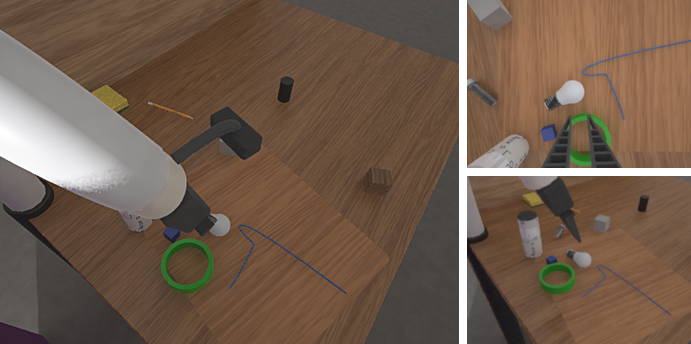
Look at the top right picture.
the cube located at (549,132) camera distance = 24.3cm.
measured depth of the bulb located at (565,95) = 22.6cm.
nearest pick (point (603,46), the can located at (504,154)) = The can located at (504,154).
